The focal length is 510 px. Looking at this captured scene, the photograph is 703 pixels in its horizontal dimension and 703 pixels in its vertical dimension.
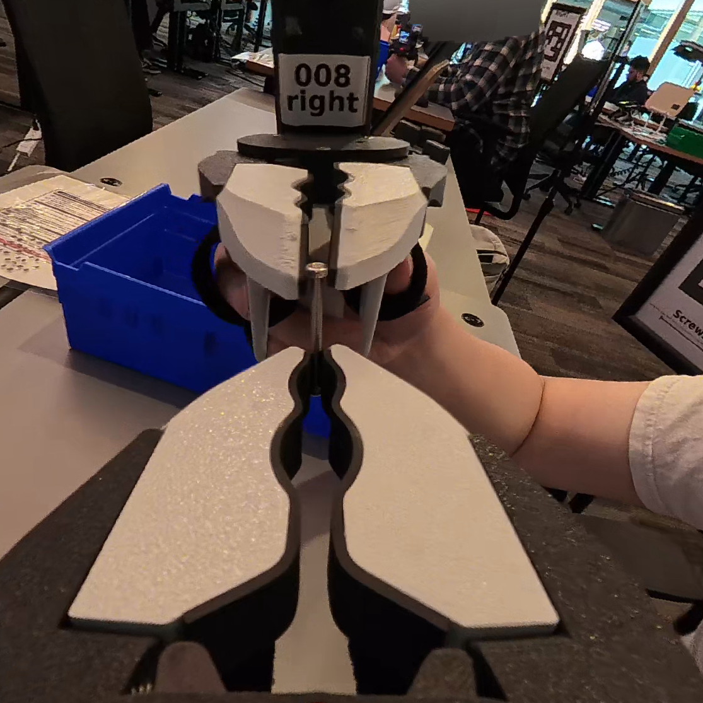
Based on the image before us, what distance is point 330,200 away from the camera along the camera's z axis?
0.674ft

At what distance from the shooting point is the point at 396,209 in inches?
5.78

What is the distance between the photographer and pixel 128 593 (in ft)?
0.206

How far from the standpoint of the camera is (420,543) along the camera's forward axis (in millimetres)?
73

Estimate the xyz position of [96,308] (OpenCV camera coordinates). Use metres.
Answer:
(-0.217, -0.035, 0.420)

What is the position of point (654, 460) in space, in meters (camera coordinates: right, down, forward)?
(0.212, 0.079, 0.369)

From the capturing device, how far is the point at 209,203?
1.869ft

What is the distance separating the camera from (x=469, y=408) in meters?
0.381

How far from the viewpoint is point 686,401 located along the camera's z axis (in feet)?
1.208

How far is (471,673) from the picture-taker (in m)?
0.057

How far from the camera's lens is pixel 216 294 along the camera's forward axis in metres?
0.238

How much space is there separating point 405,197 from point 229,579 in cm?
11.9

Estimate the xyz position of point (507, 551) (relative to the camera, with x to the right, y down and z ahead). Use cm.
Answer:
(2.2, 2.9, 7.4)
